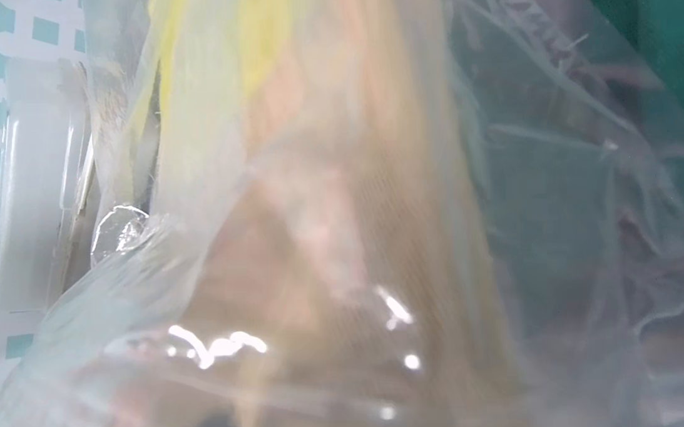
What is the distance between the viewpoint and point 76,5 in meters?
0.633

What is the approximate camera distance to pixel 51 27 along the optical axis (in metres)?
0.615

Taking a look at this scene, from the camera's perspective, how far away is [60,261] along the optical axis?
49.6 cm

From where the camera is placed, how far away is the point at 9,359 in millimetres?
612

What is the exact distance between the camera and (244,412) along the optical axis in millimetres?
108

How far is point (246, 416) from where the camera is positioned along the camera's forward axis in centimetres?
10.8

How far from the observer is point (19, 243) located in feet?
1.536

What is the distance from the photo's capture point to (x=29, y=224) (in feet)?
1.513

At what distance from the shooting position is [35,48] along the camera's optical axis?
23.79 inches

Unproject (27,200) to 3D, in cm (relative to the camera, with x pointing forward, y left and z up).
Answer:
(44.8, 32.5, 1.3)
